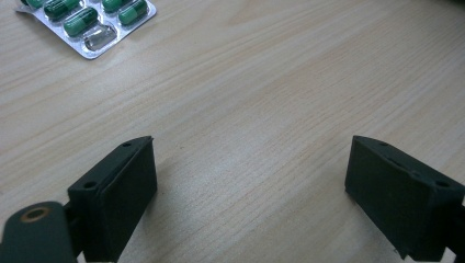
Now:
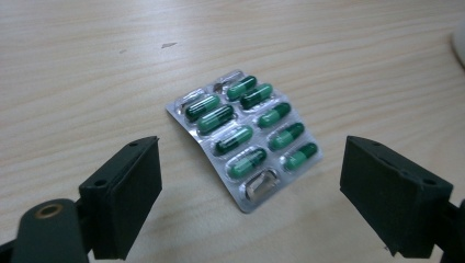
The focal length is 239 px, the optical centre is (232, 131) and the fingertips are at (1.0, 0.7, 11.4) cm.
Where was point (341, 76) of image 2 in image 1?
out of view
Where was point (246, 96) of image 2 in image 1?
out of view
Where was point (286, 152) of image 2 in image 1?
[119, 10]
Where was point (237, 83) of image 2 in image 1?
out of view
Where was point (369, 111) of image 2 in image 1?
out of view
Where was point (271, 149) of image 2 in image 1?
[104, 10]
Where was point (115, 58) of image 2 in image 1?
out of view
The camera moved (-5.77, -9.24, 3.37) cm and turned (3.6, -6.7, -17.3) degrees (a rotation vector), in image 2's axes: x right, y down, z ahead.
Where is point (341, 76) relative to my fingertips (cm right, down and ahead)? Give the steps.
In image 1: out of view, so can't triangulate
Estimated depth ≈ 17.0 cm
Right of the camera = (x - centre x) * depth / focal length = (341 - 232) * 17.0 / 239 = 7.8 cm
Down from the camera = (y - centre y) * depth / focal length = (76 - 131) * 17.0 / 239 = -3.9 cm
Offset = (right, down, depth) - fingertips = (7.8, -3.9, 17.0) - (1.0, 0.7, 11.4) = (6.8, -4.6, 5.6) cm
Between the fingers? no
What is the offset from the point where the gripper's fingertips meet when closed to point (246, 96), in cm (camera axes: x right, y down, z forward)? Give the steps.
In image 1: out of view, so can't triangulate
Estimated depth ≈ 13.5 cm
Right of the camera = (x - centre x) * depth / focal length = (246 - 232) * 13.5 / 239 = 0.8 cm
Down from the camera = (y - centre y) * depth / focal length = (96 - 131) * 13.5 / 239 = -2.0 cm
Offset = (right, down, depth) - fingertips = (0.8, -2.0, 13.5) - (1.0, 0.7, 11.4) = (-0.2, -2.7, 2.1) cm
Between the fingers? no
